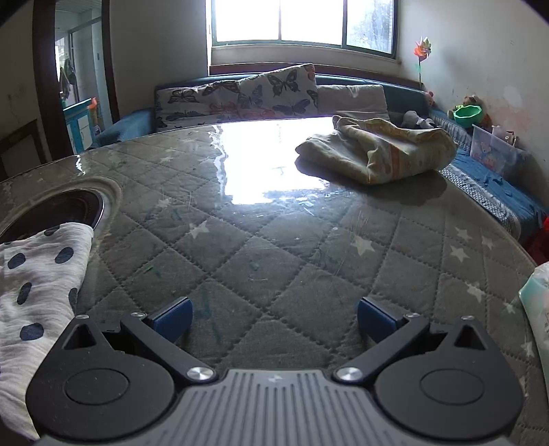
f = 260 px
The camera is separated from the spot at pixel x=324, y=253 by 20.2 centimeters.
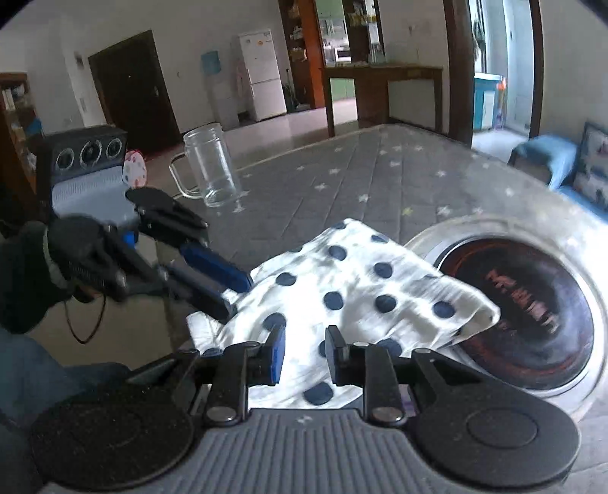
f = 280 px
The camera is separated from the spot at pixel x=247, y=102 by 374.7 centimeters.
